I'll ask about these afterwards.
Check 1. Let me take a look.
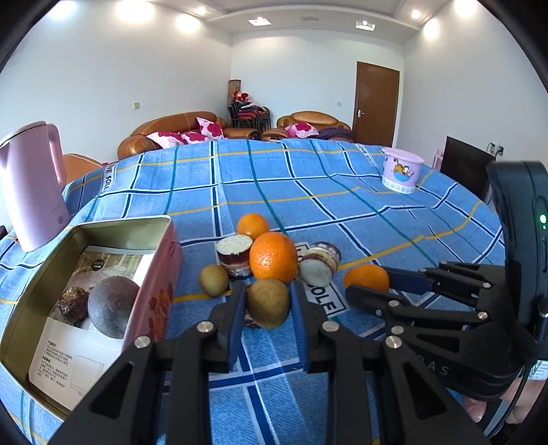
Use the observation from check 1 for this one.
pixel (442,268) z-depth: 131 mm
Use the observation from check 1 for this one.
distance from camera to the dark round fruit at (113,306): 104 mm
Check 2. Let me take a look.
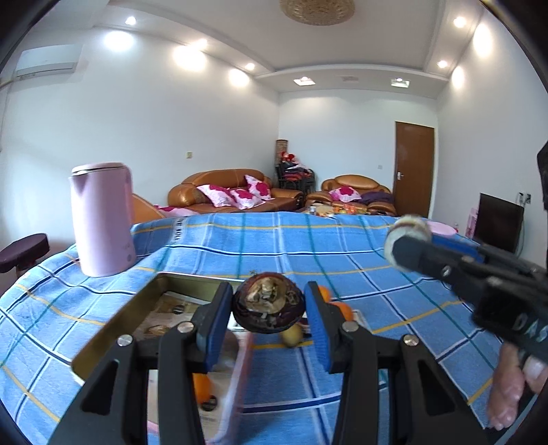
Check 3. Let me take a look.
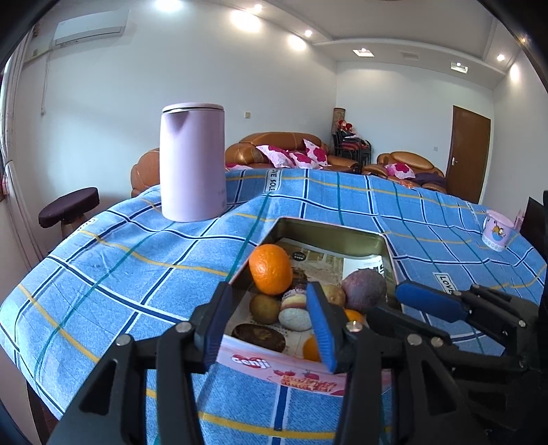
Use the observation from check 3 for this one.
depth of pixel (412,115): 2872 mm
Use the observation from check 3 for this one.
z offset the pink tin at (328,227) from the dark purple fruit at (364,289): 105 mm
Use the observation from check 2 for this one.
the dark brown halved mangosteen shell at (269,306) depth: 106 mm
